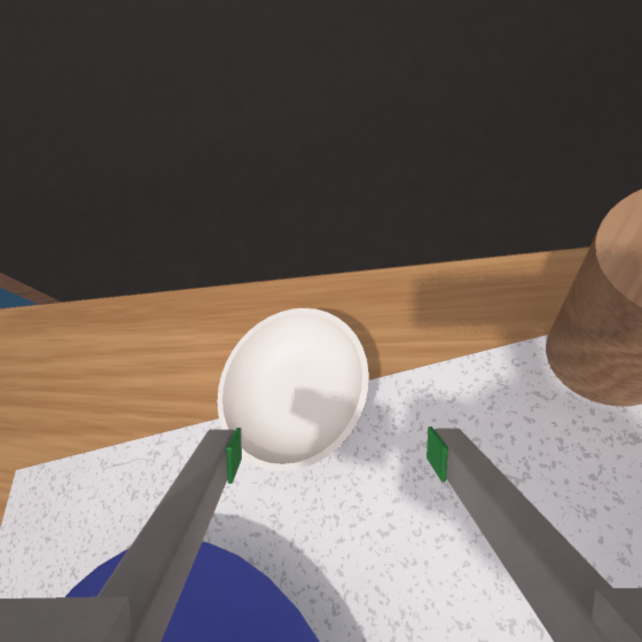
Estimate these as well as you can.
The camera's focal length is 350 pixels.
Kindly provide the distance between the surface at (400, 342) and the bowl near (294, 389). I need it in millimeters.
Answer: 62
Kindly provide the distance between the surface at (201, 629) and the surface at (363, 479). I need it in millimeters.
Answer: 95
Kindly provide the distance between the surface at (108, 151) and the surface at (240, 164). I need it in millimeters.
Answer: 179
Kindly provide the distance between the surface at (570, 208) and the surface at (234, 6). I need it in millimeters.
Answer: 455
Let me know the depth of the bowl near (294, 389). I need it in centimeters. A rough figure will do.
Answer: 19
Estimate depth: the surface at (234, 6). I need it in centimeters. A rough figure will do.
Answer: 31
